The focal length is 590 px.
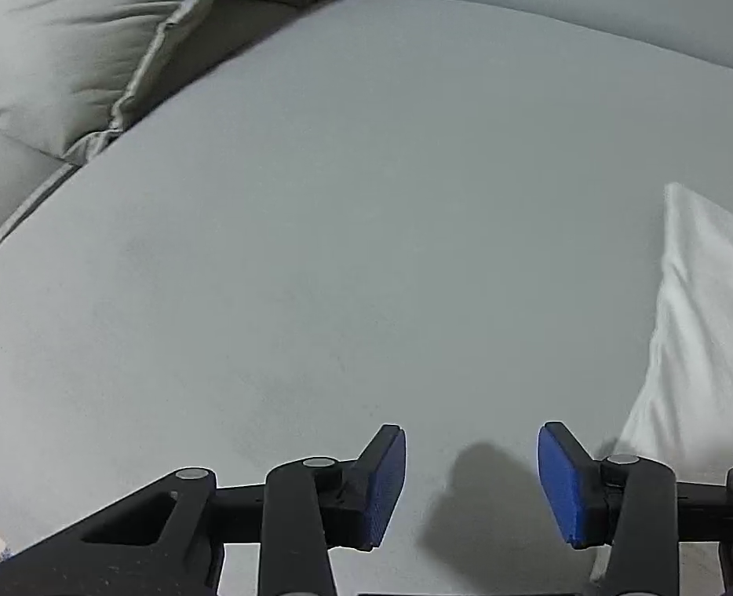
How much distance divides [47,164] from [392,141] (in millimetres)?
287

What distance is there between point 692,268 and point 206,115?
0.353 meters

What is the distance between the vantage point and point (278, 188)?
347mm

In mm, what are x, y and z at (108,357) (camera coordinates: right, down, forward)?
(-129, 29, 267)

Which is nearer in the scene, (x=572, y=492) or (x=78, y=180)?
(x=572, y=492)

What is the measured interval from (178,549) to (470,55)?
1.535ft

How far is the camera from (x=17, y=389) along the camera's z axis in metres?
0.258

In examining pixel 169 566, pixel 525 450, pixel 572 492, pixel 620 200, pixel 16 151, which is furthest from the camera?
pixel 16 151

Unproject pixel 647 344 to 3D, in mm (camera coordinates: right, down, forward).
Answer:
(128, 22, 243)

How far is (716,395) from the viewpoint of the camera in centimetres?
20.5

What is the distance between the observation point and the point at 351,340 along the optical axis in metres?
0.261

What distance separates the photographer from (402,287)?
0.927ft

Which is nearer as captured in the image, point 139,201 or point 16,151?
point 139,201

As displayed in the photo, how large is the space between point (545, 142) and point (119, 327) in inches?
11.14

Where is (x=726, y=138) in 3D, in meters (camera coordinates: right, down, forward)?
(0.262, -0.121, 0.360)

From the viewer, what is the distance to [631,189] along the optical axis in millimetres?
325

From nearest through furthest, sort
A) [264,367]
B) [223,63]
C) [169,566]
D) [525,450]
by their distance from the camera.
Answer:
[169,566] → [525,450] → [264,367] → [223,63]

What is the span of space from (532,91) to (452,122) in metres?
0.080

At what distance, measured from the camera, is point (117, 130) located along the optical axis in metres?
0.429

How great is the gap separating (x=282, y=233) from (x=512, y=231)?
0.413 feet

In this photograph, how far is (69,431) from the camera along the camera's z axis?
239 millimetres

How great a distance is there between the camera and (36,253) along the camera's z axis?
0.329 meters

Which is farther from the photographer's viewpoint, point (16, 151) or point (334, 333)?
point (16, 151)
